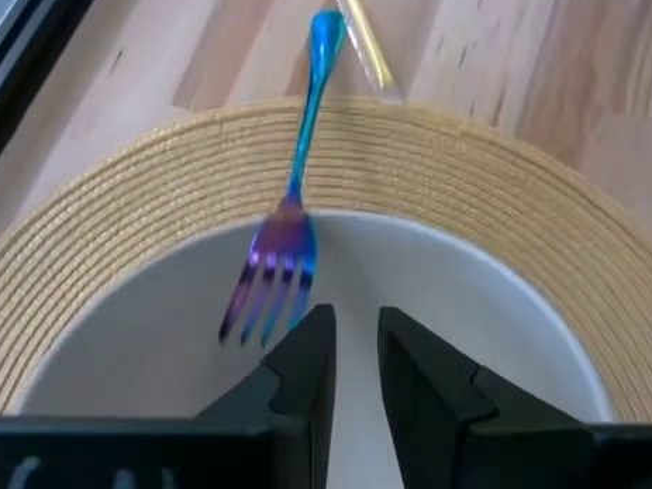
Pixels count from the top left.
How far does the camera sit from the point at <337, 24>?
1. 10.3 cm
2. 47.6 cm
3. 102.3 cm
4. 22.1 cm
4
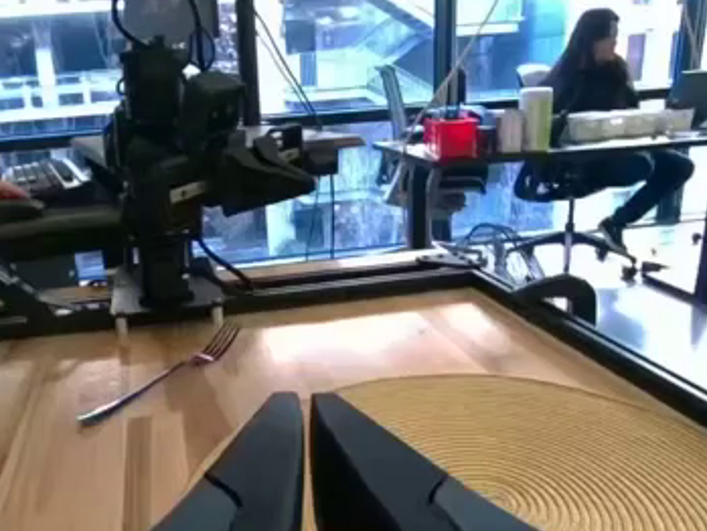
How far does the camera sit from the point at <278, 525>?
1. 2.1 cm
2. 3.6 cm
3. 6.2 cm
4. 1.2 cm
3
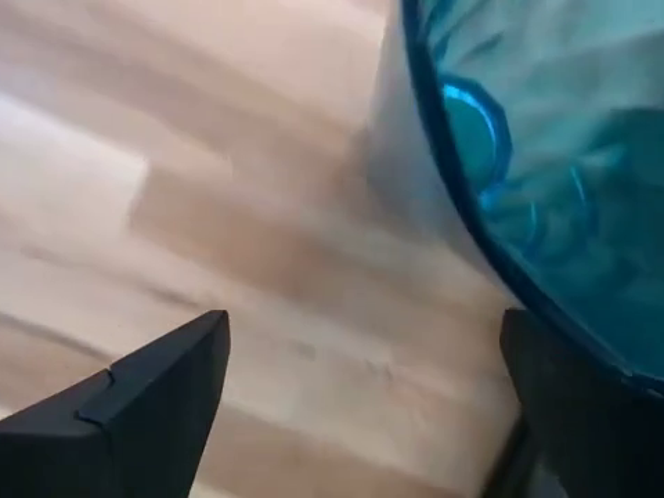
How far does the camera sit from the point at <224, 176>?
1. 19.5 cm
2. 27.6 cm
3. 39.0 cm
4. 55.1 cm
1
